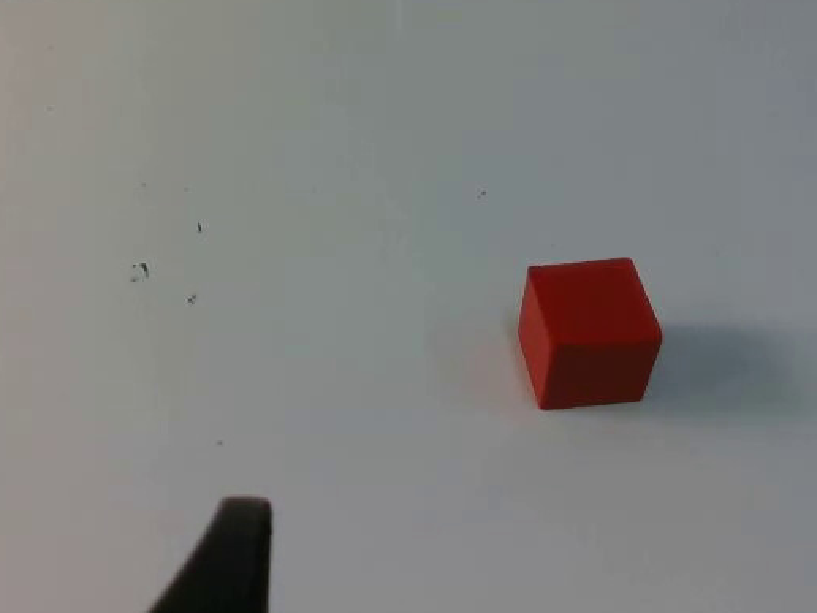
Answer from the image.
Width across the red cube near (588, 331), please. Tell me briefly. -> The width across the red cube near (588, 331) works out to 6.9 centimetres.
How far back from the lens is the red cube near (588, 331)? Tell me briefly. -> In camera coordinates, the red cube near (588, 331) has a depth of 43.2 centimetres.
